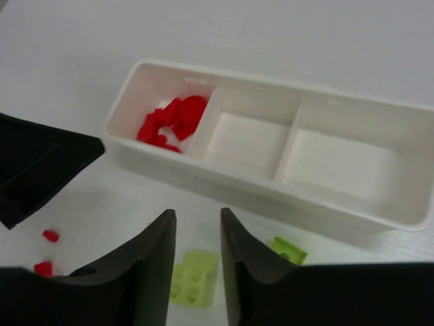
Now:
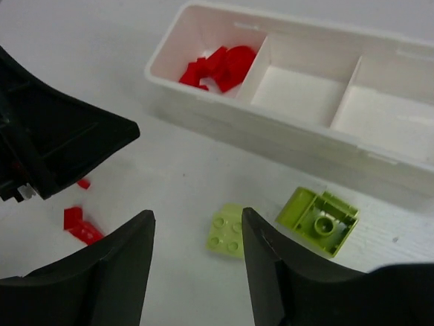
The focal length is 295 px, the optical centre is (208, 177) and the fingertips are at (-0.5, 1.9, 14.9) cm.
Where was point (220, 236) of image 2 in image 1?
[179, 287]
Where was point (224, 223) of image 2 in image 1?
[183, 274]
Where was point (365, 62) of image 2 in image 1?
[305, 109]
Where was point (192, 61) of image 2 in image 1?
[149, 112]
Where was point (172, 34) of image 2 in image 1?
[127, 92]
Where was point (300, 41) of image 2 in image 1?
[245, 92]
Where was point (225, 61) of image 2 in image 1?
[180, 111]
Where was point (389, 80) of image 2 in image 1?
[330, 124]
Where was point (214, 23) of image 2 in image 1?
[166, 78]
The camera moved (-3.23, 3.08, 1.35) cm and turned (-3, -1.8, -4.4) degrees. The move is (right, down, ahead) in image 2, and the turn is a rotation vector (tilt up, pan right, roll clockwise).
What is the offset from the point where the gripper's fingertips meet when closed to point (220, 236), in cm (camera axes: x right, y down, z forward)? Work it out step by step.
In image 1: (179, 287)
Lens distortion: small
With the camera's turn undone = (179, 287) rotated by (3, 1.8, 4.4) degrees = (181, 267)
Parallax in x = 181 − 220 = -39 px
Pixels from centre = 181 − 208 = -27 px
Depth = (focal length × move right − pixels from centre × move ahead) / parallax = (295 × (-3.23) − (-27) × 1.35) / (-39) = (-952.85 − (-36.45)) / (-39) = -916.4 / (-39) = 23.5 cm
Right of the camera = (x − centre x) × depth / focal length = (220 − 208) × 23.5 / 295 = 1.0 cm
Down from the camera = (y − centre y) × depth / focal length = (236 − 177) × 23.5 / 295 = 4.7 cm
From the fingertips = (right, down, depth) − fingertips = (1.0, 4.7, 23.5) − (-0.5, 1.9, 14.9) = (1.5, 2.8, 8.6) cm
Would closing now pinch that exact spot? no
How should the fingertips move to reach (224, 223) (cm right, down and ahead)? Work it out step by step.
In image 1: (183, 274)
Lens distortion: small
With the camera's turn undone = (183, 274) rotated by (3, 1.8, 4.4) degrees = (186, 255)
Parallax in x = 186 − 224 = -38 px
Pixels from centre = 186 − 208 = -22 px
Depth = (focal length × move right − pixels from centre × move ahead) / parallax = (295 × (-3.23) − (-22) × 1.35) / (-38) = (-952.85 − (-29.7)) / (-38) = -923.15 / (-38) = 24.3 cm
Right of the camera = (x − centre x) × depth / focal length = (224 − 208) × 24.3 / 295 = 1.3 cm
Down from the camera = (y − centre y) × depth / focal length = (223 − 177) × 24.3 / 295 = 3.8 cm
From the fingertips = (right, down, depth) − fingertips = (1.3, 3.8, 24.3) − (-0.5, 1.9, 14.9) = (1.8, 1.9, 9.4) cm
Would closing now pinch that exact spot? no
